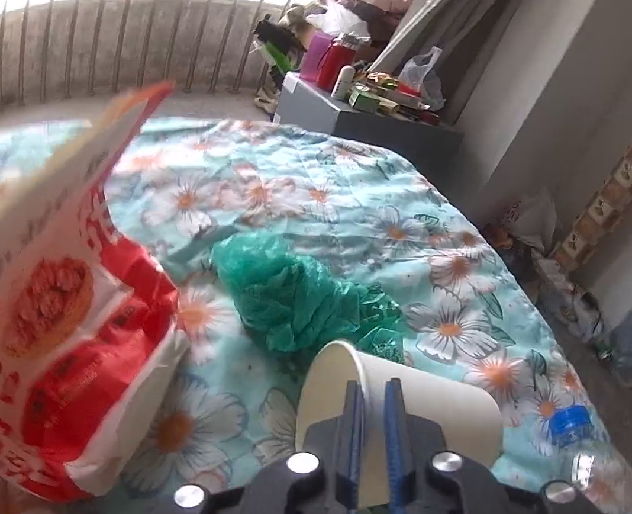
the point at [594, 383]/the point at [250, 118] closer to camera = The point at [594, 383].
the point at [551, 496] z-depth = 2.0 inches.
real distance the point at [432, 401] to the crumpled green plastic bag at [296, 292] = 3.4 inches.
